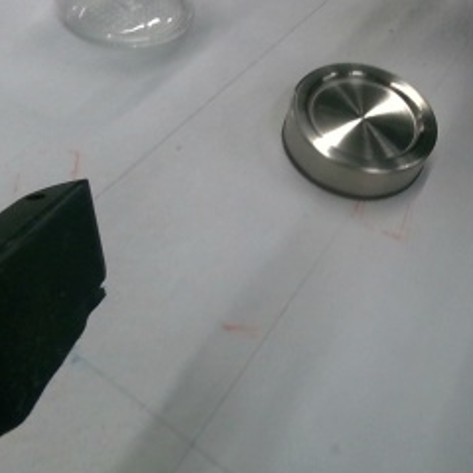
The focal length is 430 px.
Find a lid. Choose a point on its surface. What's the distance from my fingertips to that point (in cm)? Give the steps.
Where the fingertips would meet: at (304, 218), depth ≈ 10.8 cm
Lid: at (361, 127), depth ≈ 19.9 cm
Forward = object depth - fingertip depth = 19.9 - 10.8 = 9.1 cm
Right of the fingertips ≈ 3.0 cm
Down from the fingertips ≈ -4.6 cm
Distance = √(forward² + right² + down²) = √(9.1² + 3.0² + (-4.6)²) = 10.6 cm
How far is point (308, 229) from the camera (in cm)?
18.7
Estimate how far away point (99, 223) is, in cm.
17.4
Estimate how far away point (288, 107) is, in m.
0.22
